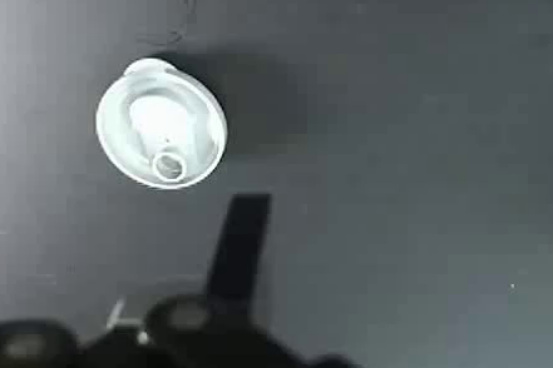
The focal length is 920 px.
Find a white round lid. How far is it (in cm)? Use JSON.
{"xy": [162, 125], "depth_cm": 62.4}
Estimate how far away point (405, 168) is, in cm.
64.2
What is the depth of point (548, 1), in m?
0.563
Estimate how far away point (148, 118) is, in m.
0.622
